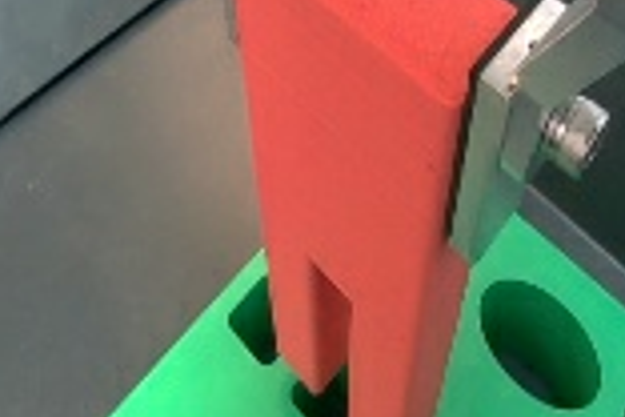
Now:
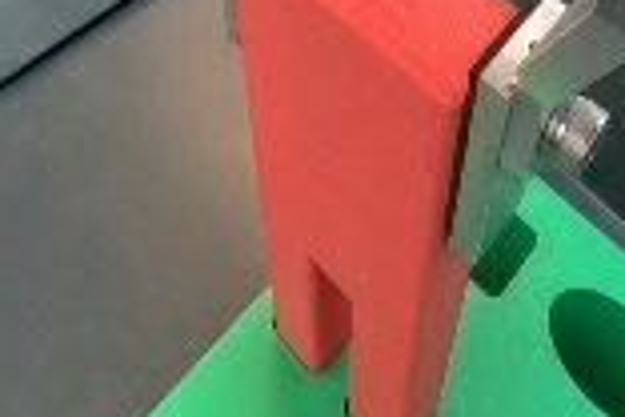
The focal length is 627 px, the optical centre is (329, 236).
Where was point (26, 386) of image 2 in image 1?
[16, 394]
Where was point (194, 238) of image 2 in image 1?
[167, 253]
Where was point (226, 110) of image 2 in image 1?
[197, 134]
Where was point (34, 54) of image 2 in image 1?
[21, 92]
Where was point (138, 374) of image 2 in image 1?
[116, 379]
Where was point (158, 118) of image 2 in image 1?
[135, 144]
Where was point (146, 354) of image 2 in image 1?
[123, 361]
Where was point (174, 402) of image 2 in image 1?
[140, 400]
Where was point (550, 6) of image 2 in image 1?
on the gripper
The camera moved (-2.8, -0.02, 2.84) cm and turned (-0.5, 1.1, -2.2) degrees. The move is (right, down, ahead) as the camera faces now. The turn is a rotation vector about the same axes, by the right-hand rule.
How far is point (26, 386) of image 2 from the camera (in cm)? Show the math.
Match in image 1: (16, 394)
Lens distortion: small, but non-square pixels can throw off triangulation
Estimated depth: about 27.8 cm
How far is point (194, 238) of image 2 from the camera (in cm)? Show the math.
Match in image 1: (167, 253)
Lens distortion: small
With the camera's turn undone = (167, 253) rotated by (0.5, -1.1, 2.2) degrees = (154, 241)
Shift in x = 154 - 194 = -40 px
Pixels from centre = 154 - 329 = -175 px
Depth = (focal length * move right - pixels from centre * move ahead) / shift = (627 * (-2.8) - (-175) * 2.84) / (-40) = (-1755.6 - (-497)) / (-40) = -1258.6 / (-40) = 31.5 cm
